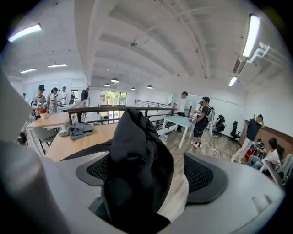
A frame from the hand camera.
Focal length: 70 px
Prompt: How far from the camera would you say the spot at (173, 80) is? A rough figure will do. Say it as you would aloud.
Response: five hundred fifty-seven centimetres

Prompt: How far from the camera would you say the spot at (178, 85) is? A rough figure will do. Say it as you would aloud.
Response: five hundred forty centimetres

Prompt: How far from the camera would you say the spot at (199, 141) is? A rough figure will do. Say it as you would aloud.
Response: two hundred five centimetres

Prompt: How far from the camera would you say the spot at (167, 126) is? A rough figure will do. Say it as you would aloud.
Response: two hundred ninety-one centimetres

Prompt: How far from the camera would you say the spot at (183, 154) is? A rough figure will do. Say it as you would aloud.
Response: one hundred seventy-one centimetres

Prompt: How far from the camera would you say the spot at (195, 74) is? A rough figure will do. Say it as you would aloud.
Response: three hundred ninety-nine centimetres

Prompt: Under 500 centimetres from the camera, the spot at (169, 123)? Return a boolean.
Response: true

